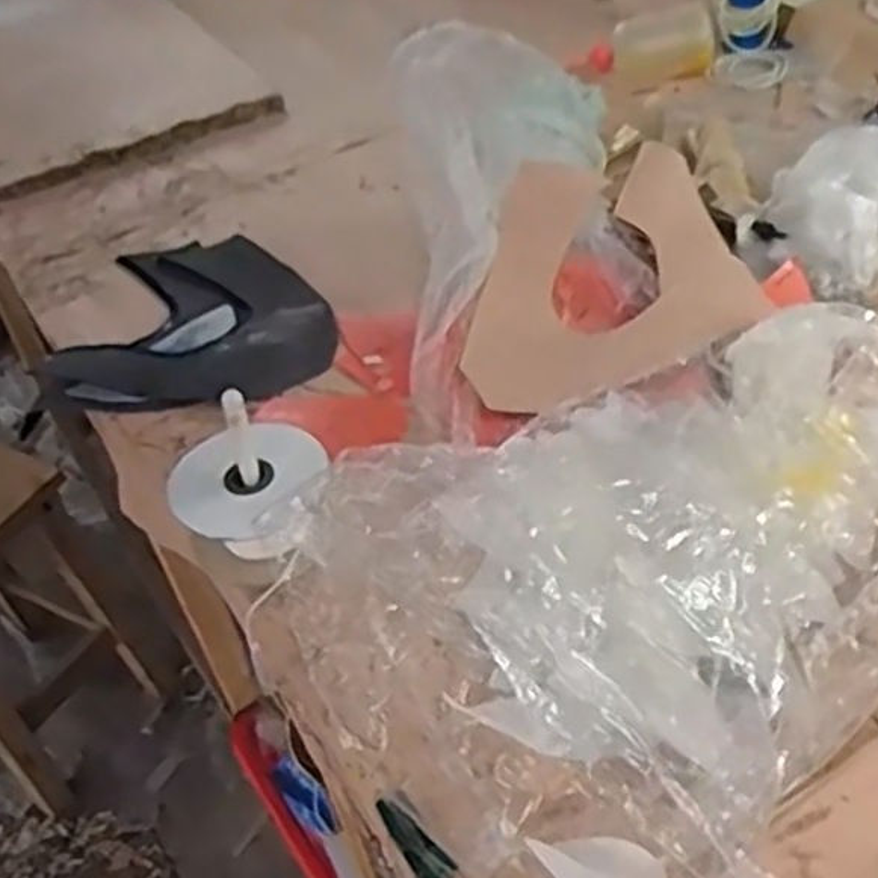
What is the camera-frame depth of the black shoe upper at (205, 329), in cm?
79.2
